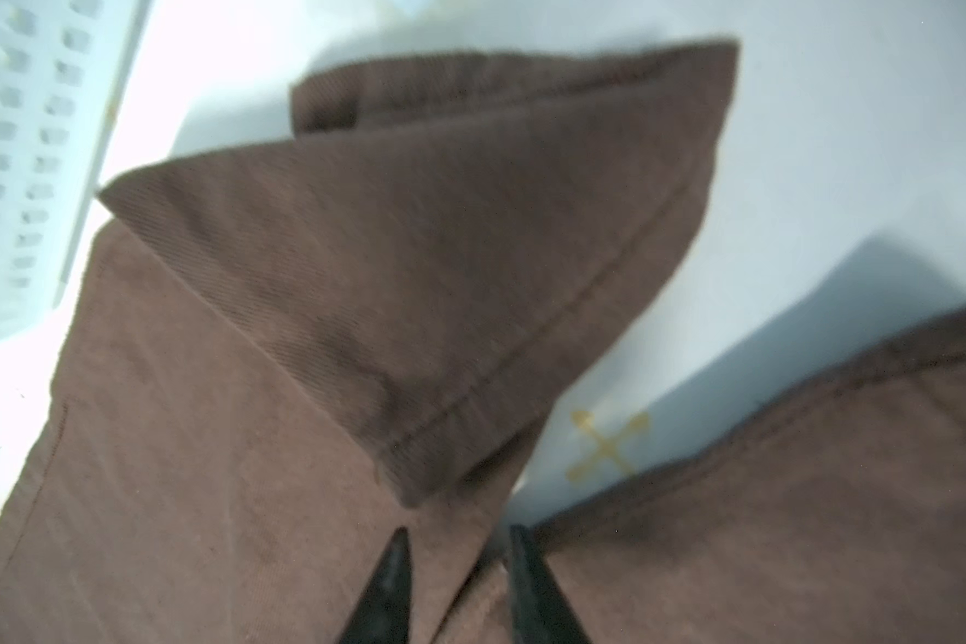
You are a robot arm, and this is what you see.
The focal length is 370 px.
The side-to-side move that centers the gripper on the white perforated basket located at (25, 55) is 120 millimetres left.
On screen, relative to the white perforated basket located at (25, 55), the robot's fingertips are lower.
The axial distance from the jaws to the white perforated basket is 67 millimetres.
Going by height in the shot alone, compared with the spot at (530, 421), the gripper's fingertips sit lower.
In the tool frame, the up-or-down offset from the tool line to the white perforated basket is 106 millimetres up.
